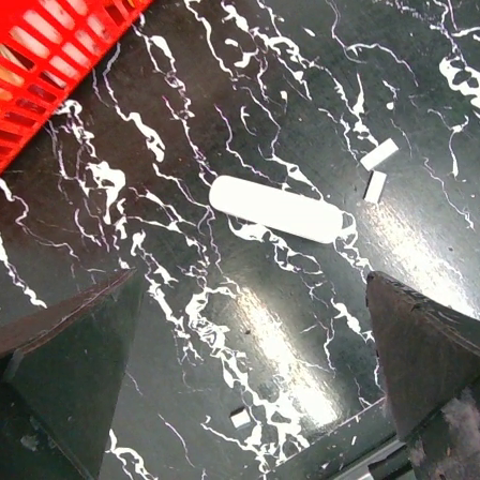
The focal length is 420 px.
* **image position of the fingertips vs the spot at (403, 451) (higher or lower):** Higher.
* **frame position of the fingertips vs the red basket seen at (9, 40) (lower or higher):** Lower.
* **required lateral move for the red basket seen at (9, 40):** Left.
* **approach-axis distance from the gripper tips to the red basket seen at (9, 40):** 19.4 cm.
